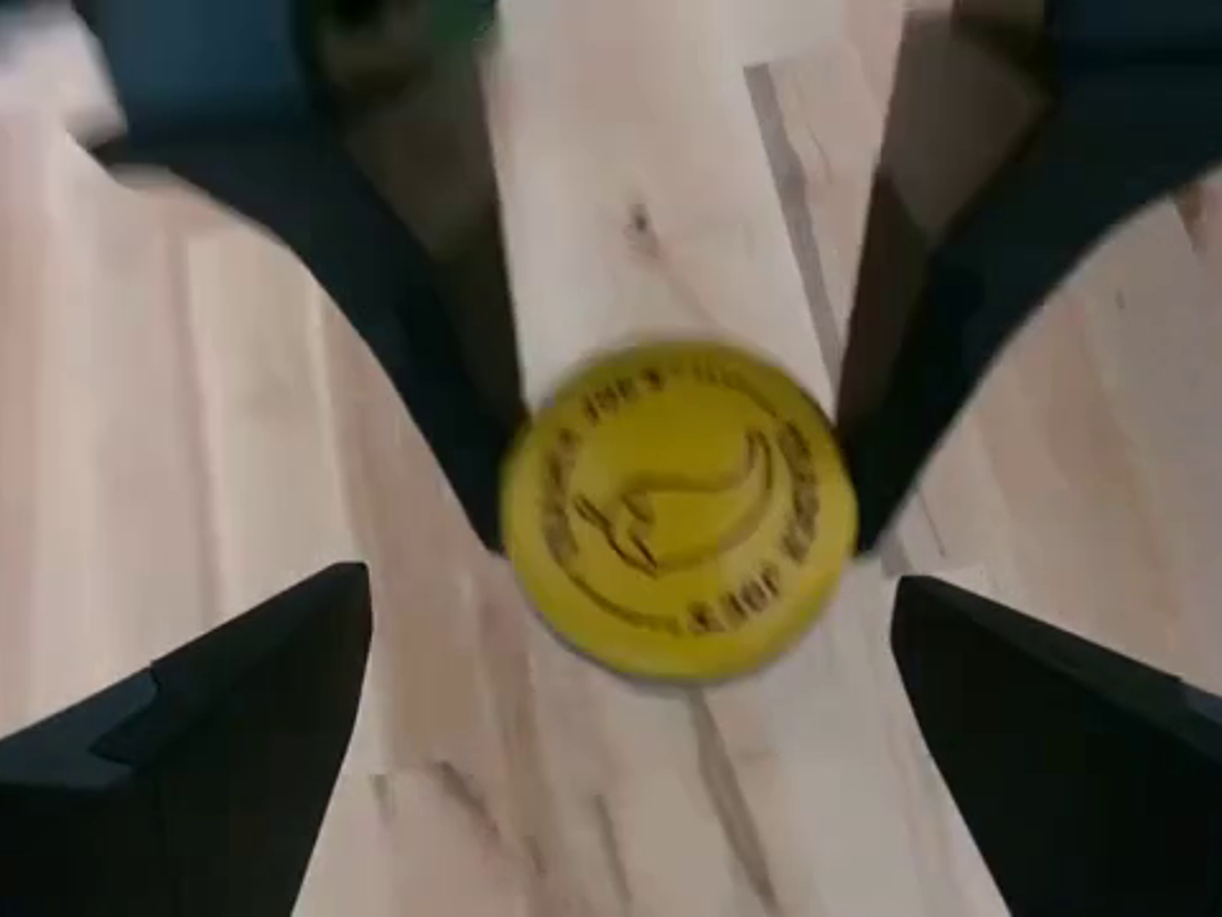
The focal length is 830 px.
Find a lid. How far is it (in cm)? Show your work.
Pixel: (675, 482)
Opposite edges: (502, 511), (854, 511)
Size in the image = 854 - 502 = 352 px
Real size ~ 4.7 cm
Distance = focal length * real size / size in the image = 830 * 4.7 / 352 = 11.1 cm
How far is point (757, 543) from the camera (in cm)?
10.9
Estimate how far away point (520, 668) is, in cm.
27.6
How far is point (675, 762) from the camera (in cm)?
26.6
